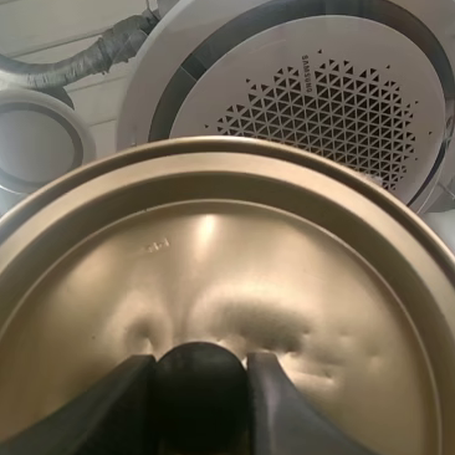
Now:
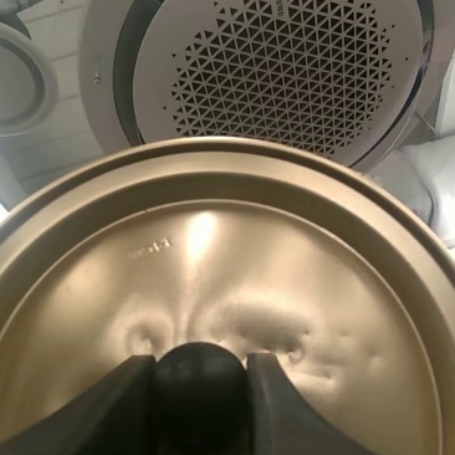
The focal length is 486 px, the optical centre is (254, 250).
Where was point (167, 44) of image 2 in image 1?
[200, 116]
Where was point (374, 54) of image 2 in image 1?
[398, 127]
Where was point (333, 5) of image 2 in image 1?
[359, 83]
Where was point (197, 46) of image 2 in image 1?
[228, 118]
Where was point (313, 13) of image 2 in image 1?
[340, 89]
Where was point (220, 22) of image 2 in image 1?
[251, 97]
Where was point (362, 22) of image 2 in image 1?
[386, 99]
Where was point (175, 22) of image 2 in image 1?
[209, 97]
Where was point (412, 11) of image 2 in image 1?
[435, 89]
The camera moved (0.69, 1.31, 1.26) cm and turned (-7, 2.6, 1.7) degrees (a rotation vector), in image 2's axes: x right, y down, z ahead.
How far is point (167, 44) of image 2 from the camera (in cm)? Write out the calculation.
Match in image 1: (200, 116)
Lens distortion: small
Without the rotation = (200, 116) rotated by (7, -2.6, -1.7) degrees = (170, 51)
Parallax in y = 51 - 44 = 7 px, too small to triangulate
Estimated depth ≈ 110.0 cm
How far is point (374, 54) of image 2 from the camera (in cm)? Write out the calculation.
Match in image 1: (398, 127)
Lens distortion: small
Without the rotation = (398, 127) rotated by (7, -2.6, -1.7) degrees = (375, 59)
Parallax in y = 59 - 54 = 5 px, too small to triangulate
Estimated depth ≈ 125.3 cm
